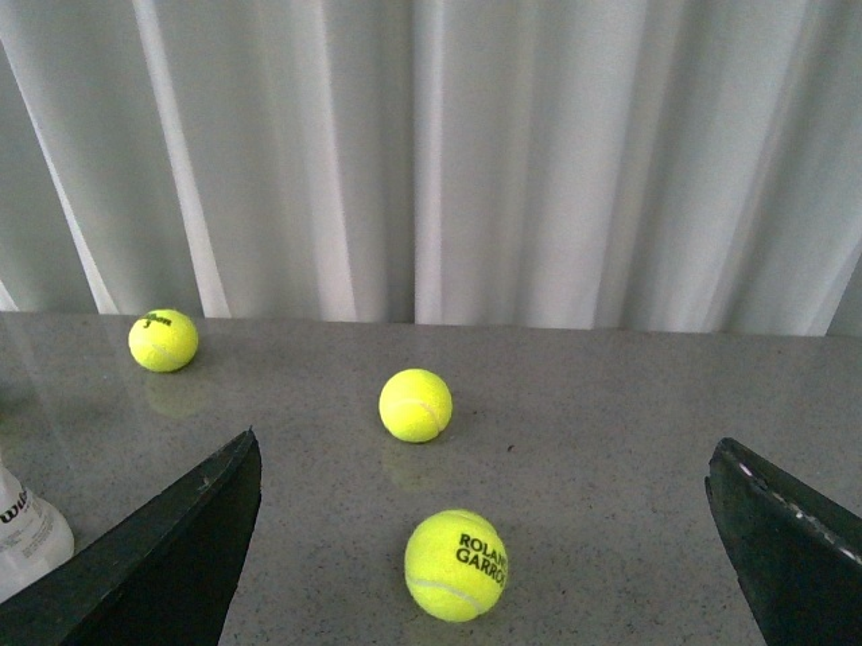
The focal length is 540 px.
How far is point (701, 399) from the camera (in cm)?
57.4
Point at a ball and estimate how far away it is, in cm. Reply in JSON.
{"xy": [457, 563], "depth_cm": 32.5}
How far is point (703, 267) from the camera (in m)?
0.65
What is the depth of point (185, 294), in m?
0.74
